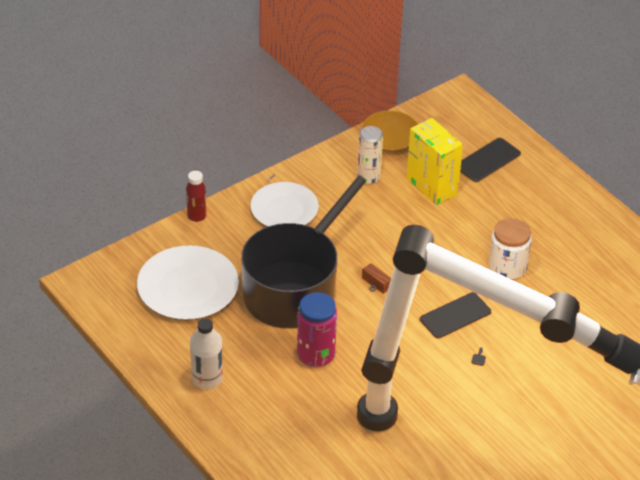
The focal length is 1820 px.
What distance is the can seen at column 370, row 154 from the camera at?
=> Approximately 4.03 m
What's the camera's distance to the plate seen at column 187, row 282?
=> Approximately 3.86 m
Pixel column 437, row 322 is how far from the camera?
=> Approximately 3.79 m
Pixel column 210, row 286 is how far from the camera?
=> Approximately 3.86 m
Between the jar seen at column 316, row 329 and pixel column 73, row 114, how much farther out is the latter?
=> Approximately 2.02 m
